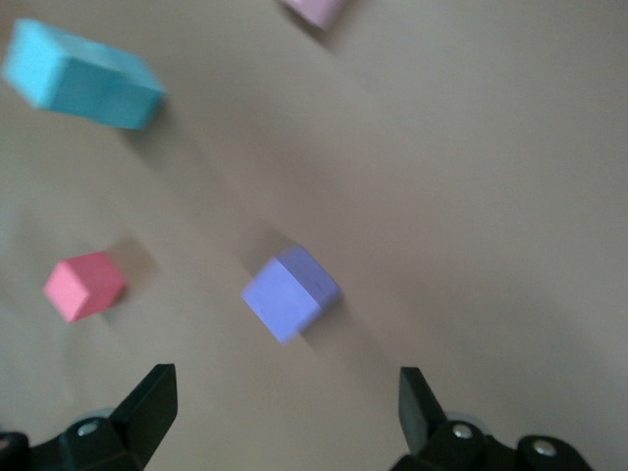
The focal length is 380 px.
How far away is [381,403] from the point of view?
40.3cm

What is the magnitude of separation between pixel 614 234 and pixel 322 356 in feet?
0.970

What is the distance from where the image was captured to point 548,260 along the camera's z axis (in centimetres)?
32.3

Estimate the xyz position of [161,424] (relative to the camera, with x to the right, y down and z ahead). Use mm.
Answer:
(-56, 68, 136)

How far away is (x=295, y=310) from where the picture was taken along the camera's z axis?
0.359 m

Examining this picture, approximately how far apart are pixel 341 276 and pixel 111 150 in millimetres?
357

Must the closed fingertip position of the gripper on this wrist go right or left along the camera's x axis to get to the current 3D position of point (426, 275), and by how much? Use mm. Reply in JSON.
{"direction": "right", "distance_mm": 116}

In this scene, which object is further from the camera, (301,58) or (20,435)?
(301,58)

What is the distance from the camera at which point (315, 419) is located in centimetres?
43.9

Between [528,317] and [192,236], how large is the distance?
374 mm

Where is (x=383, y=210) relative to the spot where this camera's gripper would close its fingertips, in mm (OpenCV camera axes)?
(76, -86, 209)

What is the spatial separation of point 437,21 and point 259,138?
0.205m

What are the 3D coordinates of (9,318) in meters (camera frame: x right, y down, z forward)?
(-0.538, 0.143, 0.659)

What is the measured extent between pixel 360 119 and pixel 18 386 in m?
0.759

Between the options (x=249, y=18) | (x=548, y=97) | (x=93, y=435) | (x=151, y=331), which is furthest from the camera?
(x=151, y=331)

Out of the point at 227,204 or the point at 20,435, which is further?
the point at 227,204

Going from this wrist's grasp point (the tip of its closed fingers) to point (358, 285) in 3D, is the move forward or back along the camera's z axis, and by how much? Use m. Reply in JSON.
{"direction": "forward", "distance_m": 0.230}

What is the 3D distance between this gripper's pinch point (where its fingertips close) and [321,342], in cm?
26.4

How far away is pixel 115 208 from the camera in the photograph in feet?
1.697

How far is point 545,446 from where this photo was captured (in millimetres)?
94

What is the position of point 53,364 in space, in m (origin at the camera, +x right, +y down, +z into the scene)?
(-0.438, 0.213, 0.627)

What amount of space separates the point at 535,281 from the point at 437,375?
0.130 meters

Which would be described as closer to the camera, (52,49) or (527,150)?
(527,150)

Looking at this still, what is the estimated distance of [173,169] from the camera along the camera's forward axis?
46.9cm

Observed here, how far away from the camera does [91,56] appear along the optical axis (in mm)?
376

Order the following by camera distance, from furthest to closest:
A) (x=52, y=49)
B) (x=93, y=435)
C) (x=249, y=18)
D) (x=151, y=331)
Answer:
(x=151, y=331)
(x=249, y=18)
(x=52, y=49)
(x=93, y=435)

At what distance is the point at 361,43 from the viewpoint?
0.358m
